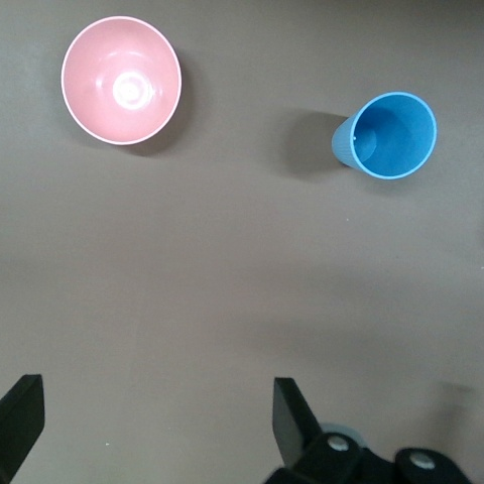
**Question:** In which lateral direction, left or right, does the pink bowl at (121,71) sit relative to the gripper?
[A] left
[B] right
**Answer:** [A]

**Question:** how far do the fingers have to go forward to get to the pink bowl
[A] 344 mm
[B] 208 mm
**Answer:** [A]

